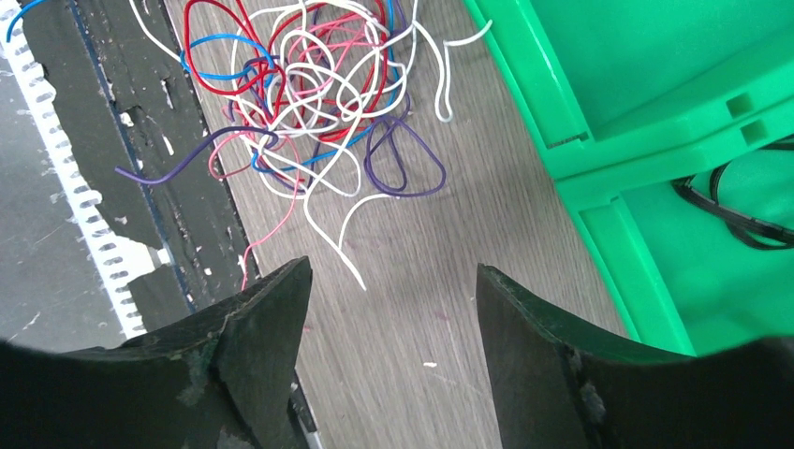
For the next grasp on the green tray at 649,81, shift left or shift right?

right

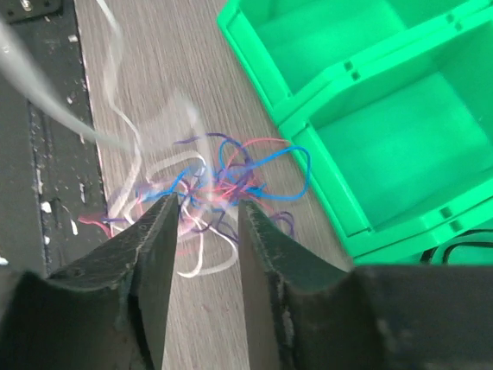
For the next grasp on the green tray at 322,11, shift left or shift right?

right

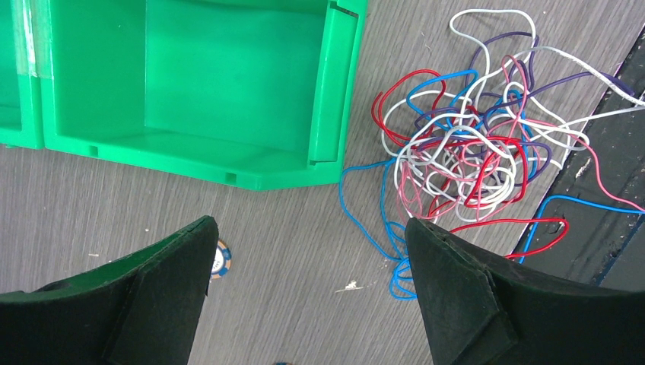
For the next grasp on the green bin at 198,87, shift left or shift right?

left

